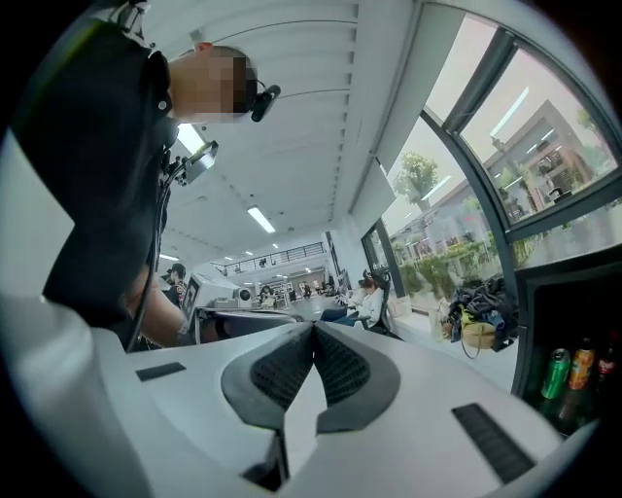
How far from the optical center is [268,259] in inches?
171.36

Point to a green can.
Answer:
(555, 373)

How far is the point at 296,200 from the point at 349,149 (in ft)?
4.981

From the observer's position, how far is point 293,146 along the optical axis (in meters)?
1.707

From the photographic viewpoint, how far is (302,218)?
12.293 feet

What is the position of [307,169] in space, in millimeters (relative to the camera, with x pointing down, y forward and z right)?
(-1285, 2204, -100)

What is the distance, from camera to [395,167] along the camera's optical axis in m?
1.422

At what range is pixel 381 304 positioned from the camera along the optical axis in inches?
65.90

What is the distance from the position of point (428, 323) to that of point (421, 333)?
0.481ft

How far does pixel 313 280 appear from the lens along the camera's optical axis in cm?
452.2

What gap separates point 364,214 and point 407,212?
1.074 metres

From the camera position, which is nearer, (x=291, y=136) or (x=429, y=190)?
(x=429, y=190)

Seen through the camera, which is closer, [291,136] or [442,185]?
[442,185]

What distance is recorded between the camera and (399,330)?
167.8cm

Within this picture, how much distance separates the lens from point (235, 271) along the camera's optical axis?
433.2 cm

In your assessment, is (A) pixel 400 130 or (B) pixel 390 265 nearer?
(A) pixel 400 130

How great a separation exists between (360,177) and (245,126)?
1785 millimetres

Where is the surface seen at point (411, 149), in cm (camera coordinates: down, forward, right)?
(-97.6, 111.2, 95.5)
